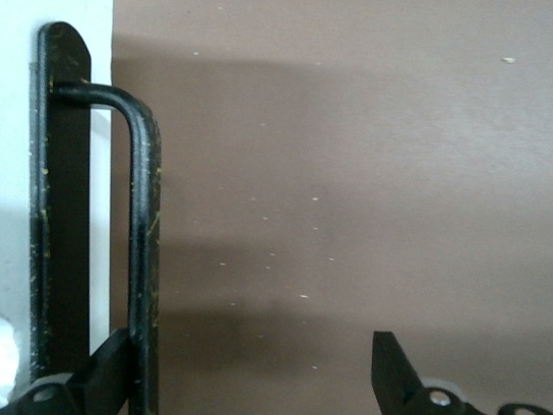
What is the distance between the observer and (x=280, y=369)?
0.944ft

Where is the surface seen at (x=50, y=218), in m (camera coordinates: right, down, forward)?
(-0.079, 0.004, 0.138)

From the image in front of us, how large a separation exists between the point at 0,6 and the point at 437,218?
0.261 m

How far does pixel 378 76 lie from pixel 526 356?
22.2 cm

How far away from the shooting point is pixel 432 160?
0.274 metres

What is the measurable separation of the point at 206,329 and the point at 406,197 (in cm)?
17.3

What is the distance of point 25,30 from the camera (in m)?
0.134

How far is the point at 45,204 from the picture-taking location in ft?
0.447

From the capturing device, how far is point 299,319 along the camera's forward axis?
28.5 centimetres

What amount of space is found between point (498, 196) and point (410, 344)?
0.397ft

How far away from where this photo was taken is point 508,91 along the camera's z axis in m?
0.268

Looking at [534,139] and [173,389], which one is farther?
[173,389]

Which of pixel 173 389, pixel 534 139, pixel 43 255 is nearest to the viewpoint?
pixel 43 255

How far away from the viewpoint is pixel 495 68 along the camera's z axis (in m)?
0.268

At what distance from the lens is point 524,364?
0.897 feet

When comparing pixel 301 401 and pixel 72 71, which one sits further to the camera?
pixel 301 401

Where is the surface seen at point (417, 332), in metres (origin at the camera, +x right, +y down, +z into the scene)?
(0.100, 0.089, 0.279)

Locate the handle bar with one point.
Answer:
[144, 240]
